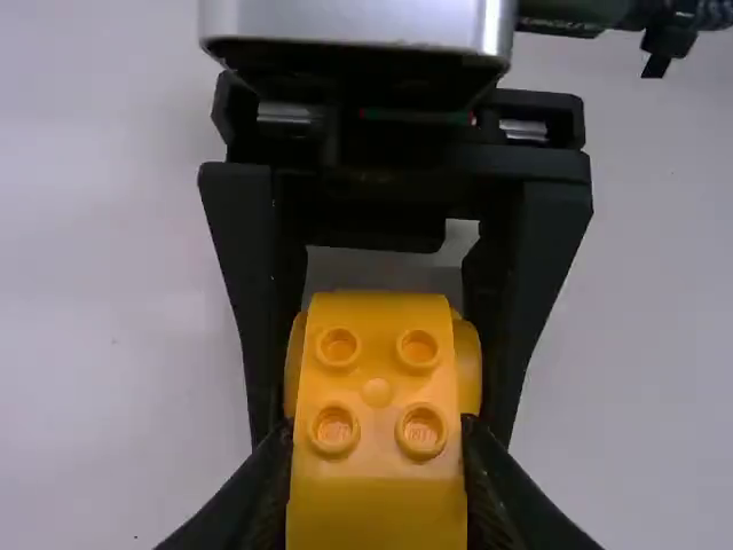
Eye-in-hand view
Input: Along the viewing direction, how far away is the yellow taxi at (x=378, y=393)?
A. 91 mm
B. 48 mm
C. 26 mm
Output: A
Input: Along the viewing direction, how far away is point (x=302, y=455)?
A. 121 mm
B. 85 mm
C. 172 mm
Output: B
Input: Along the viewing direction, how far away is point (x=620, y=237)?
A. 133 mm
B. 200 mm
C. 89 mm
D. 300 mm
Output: B
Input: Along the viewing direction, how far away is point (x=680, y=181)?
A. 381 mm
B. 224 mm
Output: B
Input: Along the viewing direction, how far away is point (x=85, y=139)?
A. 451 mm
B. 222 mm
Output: B
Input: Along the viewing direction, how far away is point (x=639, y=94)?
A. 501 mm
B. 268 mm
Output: B
